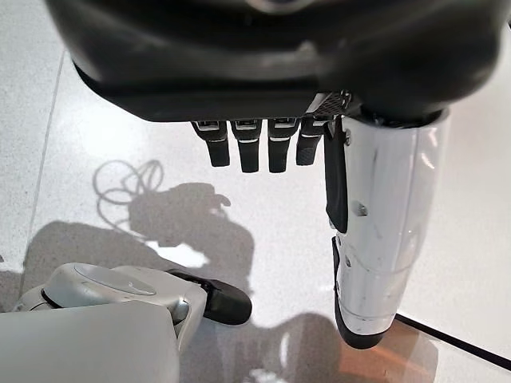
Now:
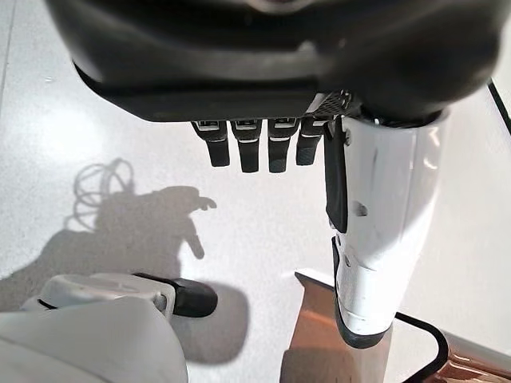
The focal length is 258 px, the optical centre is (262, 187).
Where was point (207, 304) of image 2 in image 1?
[243, 311]
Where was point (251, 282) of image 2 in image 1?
[288, 293]
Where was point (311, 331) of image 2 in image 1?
[349, 354]
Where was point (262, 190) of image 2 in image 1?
[304, 195]
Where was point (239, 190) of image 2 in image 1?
[281, 193]
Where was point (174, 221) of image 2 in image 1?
[214, 219]
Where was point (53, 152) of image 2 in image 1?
[104, 140]
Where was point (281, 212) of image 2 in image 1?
[323, 221]
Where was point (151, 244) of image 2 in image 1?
[189, 241]
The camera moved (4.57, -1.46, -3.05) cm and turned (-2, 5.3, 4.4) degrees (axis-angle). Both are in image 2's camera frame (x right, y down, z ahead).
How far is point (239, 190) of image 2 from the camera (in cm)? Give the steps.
In image 1: (281, 193)
Lens distortion: small
Without the rotation = (281, 193) rotated by (2, -5.3, -4.4) degrees = (257, 183)
Shift in x = 257 - 239 = 18 px
Pixels from centre = 257 - 262 = -5 px
Depth = (focal length * move right - pixels from centre * move ahead) / shift = (258 * 4.57 - (-5) * (-3.05)) / 18 = (1179.06 - 15.25) / 18 = 1163.81 / 18 = 64.7 cm
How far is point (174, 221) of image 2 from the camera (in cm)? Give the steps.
In image 1: (214, 219)
Lens distortion: small
Without the rotation = (214, 219) rotated by (2, -5.3, -4.4) degrees = (191, 215)
Shift in x = 191 - 174 = 17 px
Pixels from centre = 191 - 262 = -71 px
Depth = (focal length * move right - pixels from centre * move ahead) / shift = (258 * 4.57 - (-71) * (-3.05)) / 17 = (1179.06 - 216.55) / 17 = 962.51 / 17 = 56.6 cm
